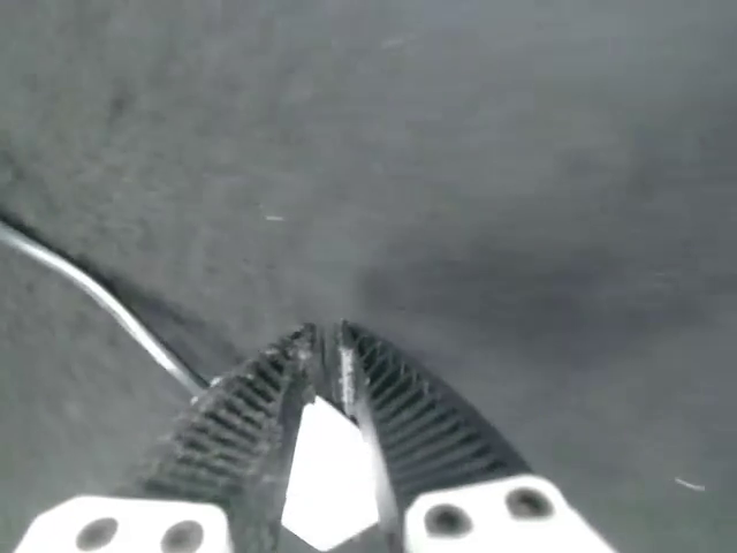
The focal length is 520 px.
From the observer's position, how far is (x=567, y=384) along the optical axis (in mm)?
143

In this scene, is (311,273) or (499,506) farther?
(311,273)

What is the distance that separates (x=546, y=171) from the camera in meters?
0.118

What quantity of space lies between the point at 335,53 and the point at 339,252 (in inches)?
1.77

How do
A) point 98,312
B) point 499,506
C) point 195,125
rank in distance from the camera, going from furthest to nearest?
point 98,312
point 195,125
point 499,506

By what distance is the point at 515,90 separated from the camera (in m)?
0.111

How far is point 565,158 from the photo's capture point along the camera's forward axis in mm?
116

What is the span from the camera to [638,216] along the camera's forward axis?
0.121 m

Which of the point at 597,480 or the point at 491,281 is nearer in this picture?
the point at 491,281

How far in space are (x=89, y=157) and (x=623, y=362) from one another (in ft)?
0.466

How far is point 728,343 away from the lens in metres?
0.135

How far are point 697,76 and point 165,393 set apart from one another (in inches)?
5.98

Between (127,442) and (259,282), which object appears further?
(127,442)

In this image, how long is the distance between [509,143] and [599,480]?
10.8 centimetres

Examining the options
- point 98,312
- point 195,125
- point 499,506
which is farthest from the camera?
point 98,312

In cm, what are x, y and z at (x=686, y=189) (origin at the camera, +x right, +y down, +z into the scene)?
(7.3, -1.8, 11.8)

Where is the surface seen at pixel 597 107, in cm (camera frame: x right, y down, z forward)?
(5.0, -3.4, 11.2)

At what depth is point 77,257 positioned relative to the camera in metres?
0.132

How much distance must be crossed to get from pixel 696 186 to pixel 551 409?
0.068 m

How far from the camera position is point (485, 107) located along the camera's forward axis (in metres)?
0.113

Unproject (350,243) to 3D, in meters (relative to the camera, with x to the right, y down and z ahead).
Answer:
(-0.003, -0.006, 0.127)

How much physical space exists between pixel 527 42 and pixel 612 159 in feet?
0.105

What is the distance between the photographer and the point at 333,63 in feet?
0.362
